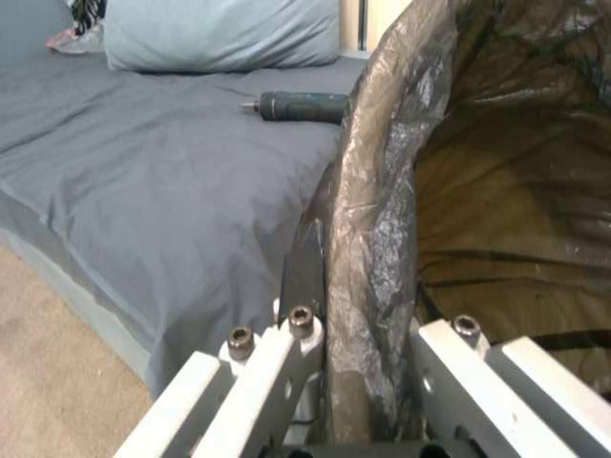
Question: How far away does the surface at [221, 217] sit from the point where this was shot? Tell me briefly.
Answer: About 14.7 inches.

Question: The surface at [139, 202] is how far from the camera? Tell me briefly.
Answer: 15.5 inches or so.

Question: Find out if the surface at [83, 432] is farther than 14 inches from the camera
Answer: yes

